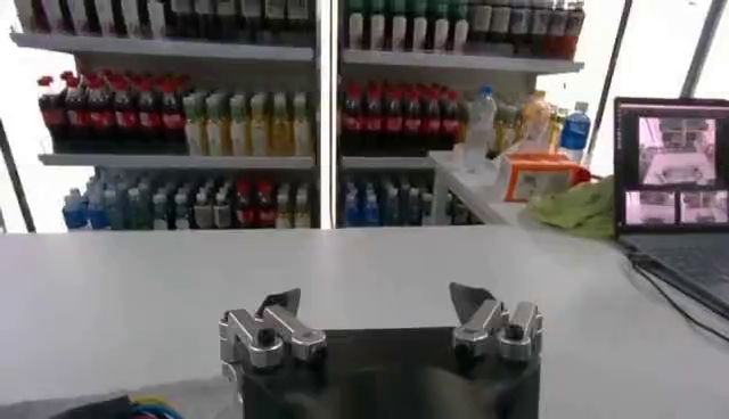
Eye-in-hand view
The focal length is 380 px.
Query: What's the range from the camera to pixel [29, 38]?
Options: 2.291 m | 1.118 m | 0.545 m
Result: 1.118 m
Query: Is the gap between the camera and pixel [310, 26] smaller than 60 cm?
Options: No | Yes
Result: No
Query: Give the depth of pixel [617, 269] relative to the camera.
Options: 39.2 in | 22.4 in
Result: 22.4 in
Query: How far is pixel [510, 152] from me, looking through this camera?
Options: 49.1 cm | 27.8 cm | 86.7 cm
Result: 86.7 cm
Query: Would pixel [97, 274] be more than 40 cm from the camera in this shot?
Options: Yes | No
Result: Yes
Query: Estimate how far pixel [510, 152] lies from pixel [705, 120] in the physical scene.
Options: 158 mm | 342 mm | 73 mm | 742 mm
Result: 342 mm
